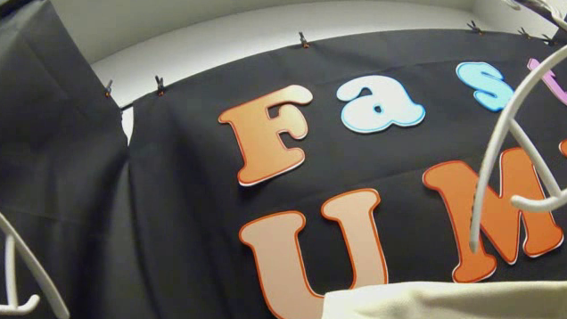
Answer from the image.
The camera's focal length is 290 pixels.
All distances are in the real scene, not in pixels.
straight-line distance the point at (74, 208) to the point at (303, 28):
149.4 cm
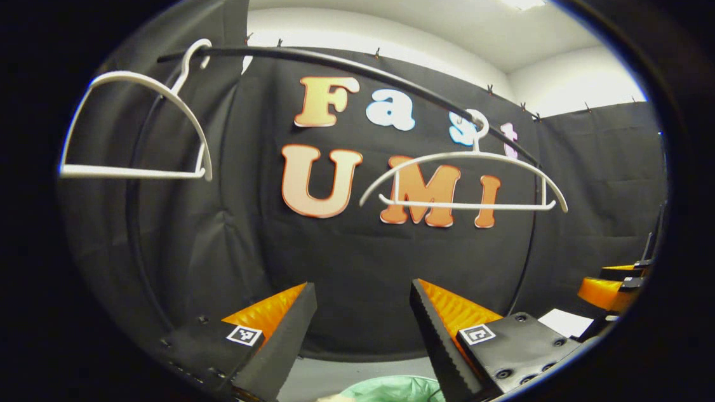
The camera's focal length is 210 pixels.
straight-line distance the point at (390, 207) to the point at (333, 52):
90.3 cm
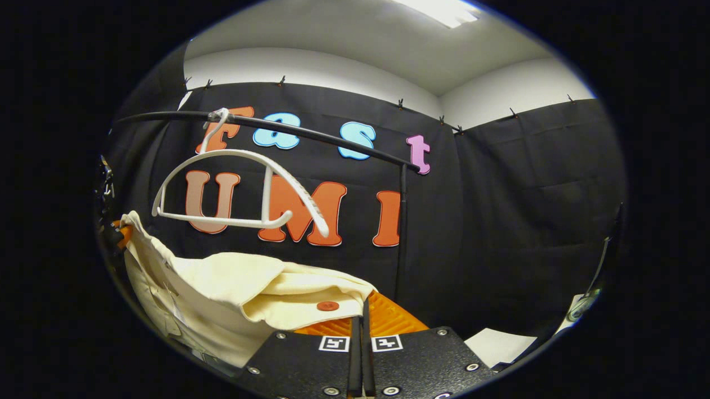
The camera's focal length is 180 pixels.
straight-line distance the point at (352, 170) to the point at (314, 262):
52.7 cm
